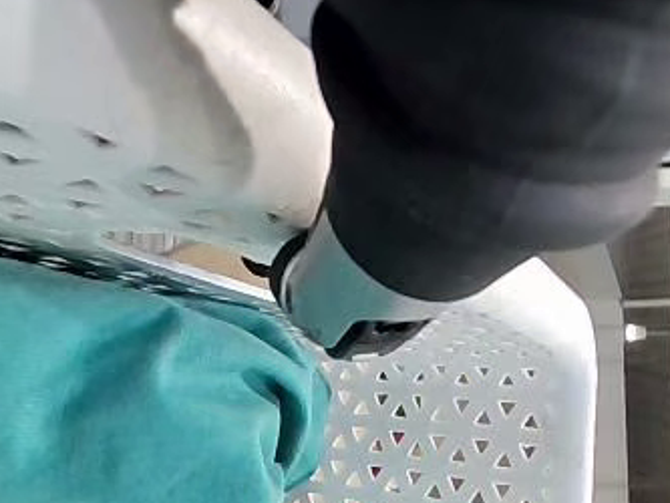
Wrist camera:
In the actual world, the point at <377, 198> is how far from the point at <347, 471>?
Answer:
19.6 centimetres
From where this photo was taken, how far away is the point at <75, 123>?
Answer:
7.6 centimetres
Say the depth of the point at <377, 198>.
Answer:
7.3 centimetres
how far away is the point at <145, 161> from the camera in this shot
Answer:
8.6 centimetres
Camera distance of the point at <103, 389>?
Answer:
13.5 centimetres
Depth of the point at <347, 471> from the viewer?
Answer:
24.4 centimetres
